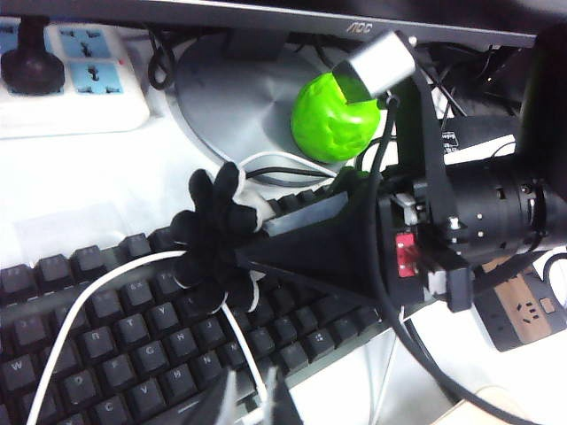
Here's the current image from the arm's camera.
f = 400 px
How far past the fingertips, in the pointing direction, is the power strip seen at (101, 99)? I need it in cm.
24.7 cm.
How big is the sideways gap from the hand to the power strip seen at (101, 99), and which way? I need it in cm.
13.8 cm to the left.
